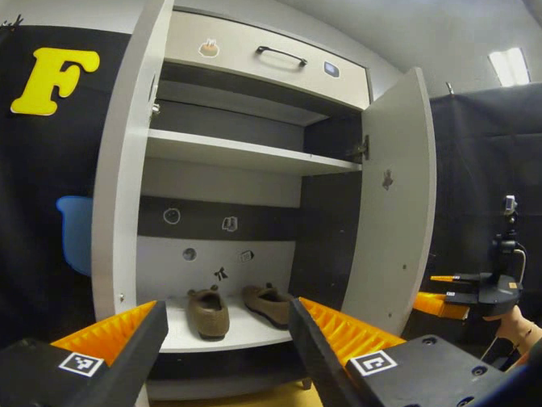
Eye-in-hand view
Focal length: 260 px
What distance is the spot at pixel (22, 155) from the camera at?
21.3 inches

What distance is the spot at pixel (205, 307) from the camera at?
22.8 inches

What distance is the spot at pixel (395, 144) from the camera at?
17.9 inches

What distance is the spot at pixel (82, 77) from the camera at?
25.3 inches

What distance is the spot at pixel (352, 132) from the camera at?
23.6 inches

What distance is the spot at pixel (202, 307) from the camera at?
22.5 inches

